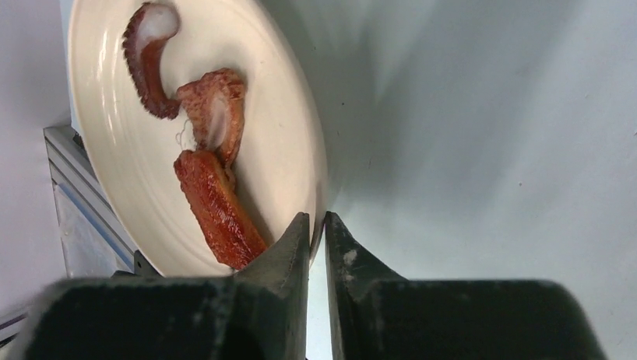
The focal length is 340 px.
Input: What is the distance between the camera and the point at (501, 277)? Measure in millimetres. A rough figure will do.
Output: 124 millimetres
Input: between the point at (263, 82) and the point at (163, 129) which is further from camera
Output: the point at (163, 129)
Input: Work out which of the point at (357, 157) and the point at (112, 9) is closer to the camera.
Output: the point at (357, 157)
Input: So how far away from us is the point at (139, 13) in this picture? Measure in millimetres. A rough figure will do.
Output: 169 millimetres
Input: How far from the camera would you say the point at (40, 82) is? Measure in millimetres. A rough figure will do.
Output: 358 millimetres
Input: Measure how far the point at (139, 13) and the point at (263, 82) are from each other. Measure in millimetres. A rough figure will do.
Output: 77 millimetres
